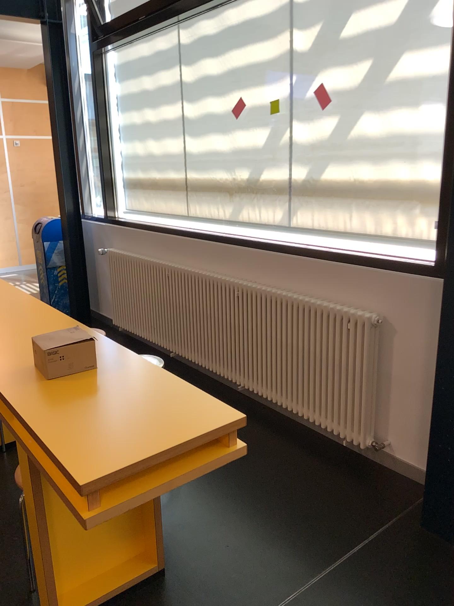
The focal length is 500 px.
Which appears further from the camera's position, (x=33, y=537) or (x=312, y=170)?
(x=312, y=170)

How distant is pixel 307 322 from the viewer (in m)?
2.88

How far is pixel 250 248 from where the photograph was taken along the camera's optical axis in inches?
131

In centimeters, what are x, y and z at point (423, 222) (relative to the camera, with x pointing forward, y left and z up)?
(261, -102, 38)

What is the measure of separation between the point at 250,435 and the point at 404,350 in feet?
3.53

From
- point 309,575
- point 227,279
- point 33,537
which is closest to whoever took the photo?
point 33,537

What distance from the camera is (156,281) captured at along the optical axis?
4152 mm

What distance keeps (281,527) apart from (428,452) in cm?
75

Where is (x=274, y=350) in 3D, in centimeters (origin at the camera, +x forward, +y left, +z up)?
(314, -30, -34)

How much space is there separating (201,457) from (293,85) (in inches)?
91.0

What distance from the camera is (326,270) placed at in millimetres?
2820

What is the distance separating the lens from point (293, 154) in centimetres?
311

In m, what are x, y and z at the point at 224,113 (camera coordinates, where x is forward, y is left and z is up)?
(3.41, 0.01, 1.24)

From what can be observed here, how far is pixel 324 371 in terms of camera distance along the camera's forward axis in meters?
2.84

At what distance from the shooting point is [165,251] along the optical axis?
4121 millimetres

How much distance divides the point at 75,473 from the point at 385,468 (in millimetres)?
1951

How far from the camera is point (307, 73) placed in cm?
288

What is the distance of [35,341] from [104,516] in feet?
2.09

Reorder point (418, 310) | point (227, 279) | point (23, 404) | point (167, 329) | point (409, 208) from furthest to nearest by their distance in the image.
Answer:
1. point (167, 329)
2. point (227, 279)
3. point (409, 208)
4. point (418, 310)
5. point (23, 404)

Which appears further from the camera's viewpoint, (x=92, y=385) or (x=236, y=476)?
(x=236, y=476)

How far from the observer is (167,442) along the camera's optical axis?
1.32 m

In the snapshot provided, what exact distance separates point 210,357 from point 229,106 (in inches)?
69.6

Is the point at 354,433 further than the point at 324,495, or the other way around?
the point at 354,433
